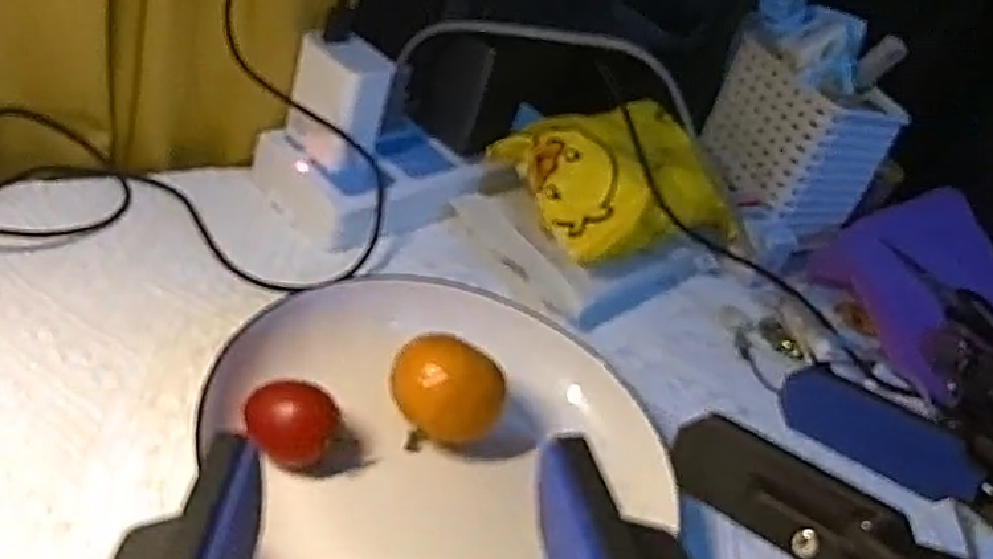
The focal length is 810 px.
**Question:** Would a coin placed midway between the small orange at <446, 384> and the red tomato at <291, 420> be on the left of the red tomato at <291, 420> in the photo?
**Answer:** no

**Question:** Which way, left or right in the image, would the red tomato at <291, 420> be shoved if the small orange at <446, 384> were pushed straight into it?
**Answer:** left

